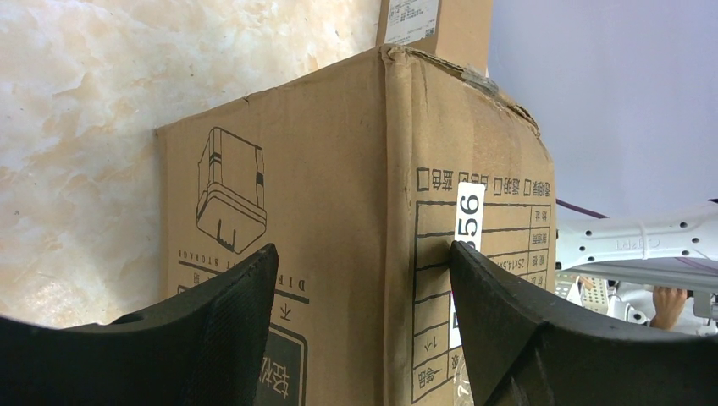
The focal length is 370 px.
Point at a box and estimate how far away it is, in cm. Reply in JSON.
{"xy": [363, 254], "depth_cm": 13.2}
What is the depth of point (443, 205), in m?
0.141
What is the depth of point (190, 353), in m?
0.071
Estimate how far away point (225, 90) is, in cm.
32.6
